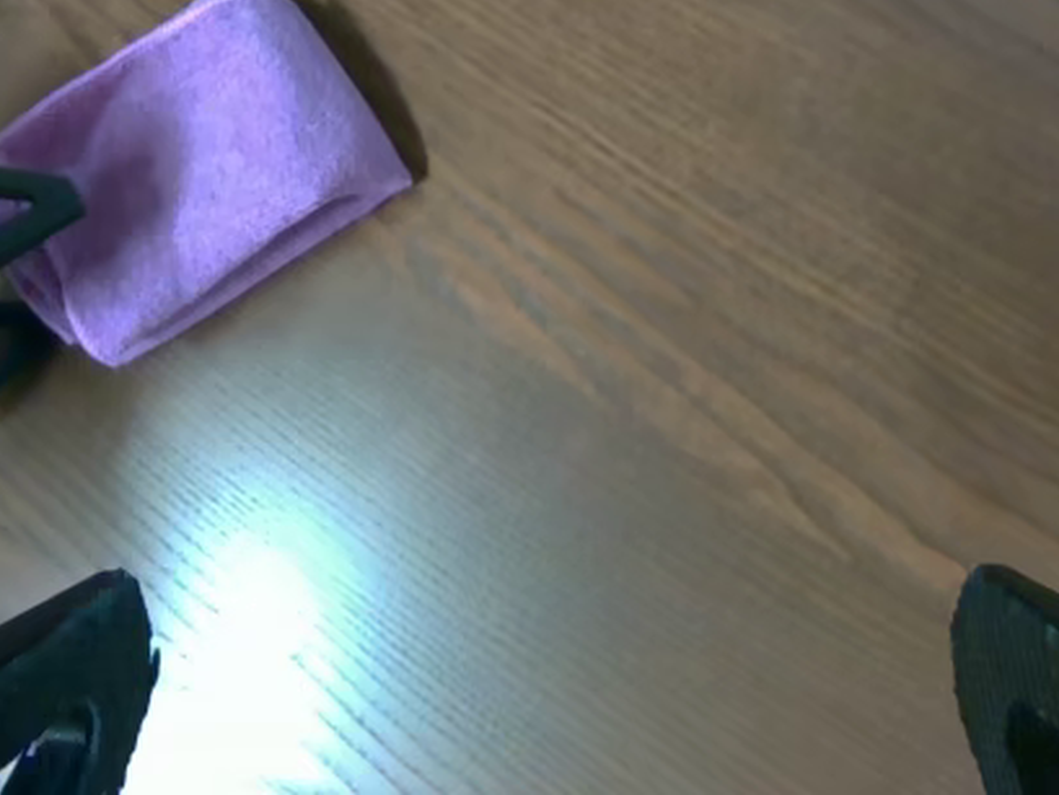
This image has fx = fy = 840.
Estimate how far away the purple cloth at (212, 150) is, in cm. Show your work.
Actual size ≈ 15.2 cm
Edge pixels: (14, 278), (341, 68)
Size in pixels = √((341 − 14)² + (278 − 68)²) = 389 px
Distance = focal length × actual size ÷ size in pixels = 840 × 15.2 ÷ 389 = 32.8 cm
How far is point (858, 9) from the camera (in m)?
0.338
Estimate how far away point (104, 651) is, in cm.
8.6
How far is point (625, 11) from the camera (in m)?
0.351
